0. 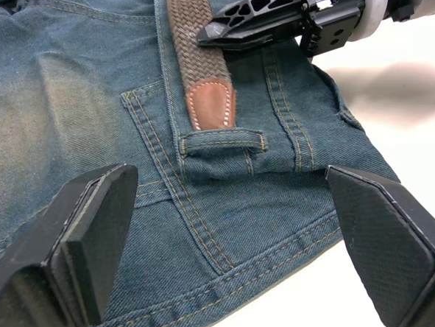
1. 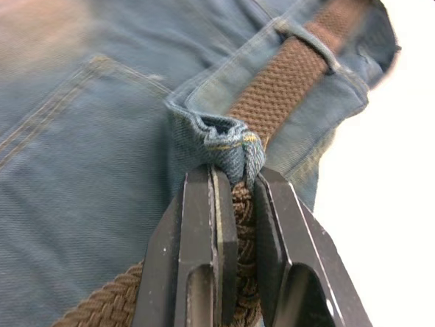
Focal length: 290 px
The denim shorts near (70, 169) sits 13.9 centimetres from the camera.
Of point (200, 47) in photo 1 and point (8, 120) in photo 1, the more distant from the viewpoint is point (200, 47) in photo 1.
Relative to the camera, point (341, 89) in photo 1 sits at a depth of 15.9 centimetres.
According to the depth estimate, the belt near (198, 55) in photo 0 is 20.7 centimetres from the camera.
